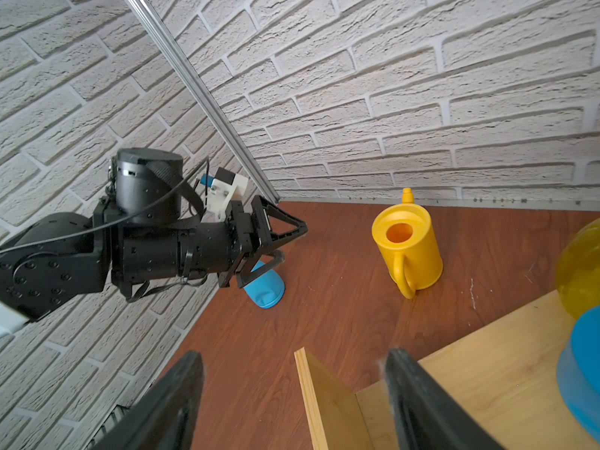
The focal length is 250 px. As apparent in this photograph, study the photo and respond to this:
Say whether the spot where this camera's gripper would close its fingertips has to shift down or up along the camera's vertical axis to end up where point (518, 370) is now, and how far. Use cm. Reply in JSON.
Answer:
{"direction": "down", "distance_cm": 10.1}

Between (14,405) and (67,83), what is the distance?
0.648 meters

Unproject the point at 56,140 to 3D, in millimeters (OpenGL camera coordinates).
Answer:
(-524, 169, -531)

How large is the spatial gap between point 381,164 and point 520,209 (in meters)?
0.283

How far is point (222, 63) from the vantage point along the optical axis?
0.637m

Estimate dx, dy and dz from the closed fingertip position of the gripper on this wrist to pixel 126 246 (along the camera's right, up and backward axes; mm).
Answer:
(-161, 30, -137)

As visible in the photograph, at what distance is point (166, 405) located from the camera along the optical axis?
0.068 meters

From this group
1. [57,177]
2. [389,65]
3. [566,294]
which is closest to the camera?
[566,294]

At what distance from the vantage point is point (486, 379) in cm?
29.4

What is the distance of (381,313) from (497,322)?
188mm

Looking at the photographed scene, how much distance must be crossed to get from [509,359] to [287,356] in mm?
359

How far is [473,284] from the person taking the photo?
0.437 m

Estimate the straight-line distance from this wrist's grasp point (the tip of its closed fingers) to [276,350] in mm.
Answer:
483

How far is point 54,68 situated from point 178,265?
1.915 feet

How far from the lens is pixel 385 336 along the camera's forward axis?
44.9cm

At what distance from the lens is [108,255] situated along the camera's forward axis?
0.230m

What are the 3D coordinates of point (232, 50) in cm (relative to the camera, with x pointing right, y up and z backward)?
(-16.1, 38.8, -59.3)

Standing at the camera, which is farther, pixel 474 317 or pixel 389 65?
pixel 389 65

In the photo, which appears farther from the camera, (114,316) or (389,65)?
(114,316)

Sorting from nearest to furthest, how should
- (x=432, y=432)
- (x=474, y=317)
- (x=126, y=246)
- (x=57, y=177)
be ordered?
(x=432, y=432) → (x=126, y=246) → (x=474, y=317) → (x=57, y=177)

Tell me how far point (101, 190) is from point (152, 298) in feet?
0.957

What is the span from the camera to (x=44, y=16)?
0.503 metres

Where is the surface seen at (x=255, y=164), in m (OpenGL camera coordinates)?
(-0.159, 0.203, -0.893)

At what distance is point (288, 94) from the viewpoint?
0.608m

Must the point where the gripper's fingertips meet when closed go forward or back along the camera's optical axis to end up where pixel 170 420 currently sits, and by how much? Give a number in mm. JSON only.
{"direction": "back", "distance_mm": 27}

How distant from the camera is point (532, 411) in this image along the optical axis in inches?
10.30

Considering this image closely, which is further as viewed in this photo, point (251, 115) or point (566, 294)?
point (251, 115)
